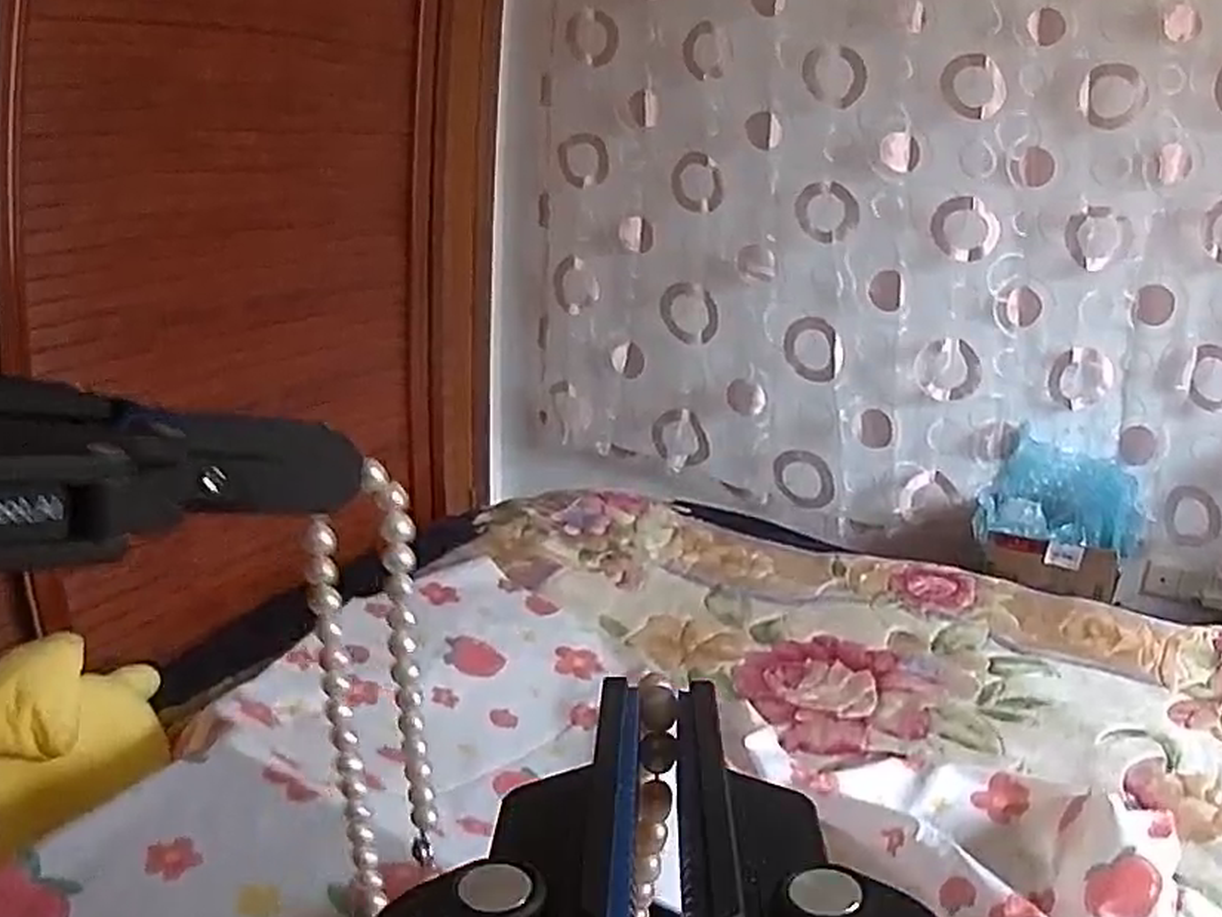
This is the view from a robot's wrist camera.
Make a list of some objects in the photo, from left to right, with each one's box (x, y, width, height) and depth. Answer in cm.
- blue plastic bag: [975, 433, 168, 125]; 188.3 cm
- cardboard box: [985, 535, 136, 68]; 170.6 cm

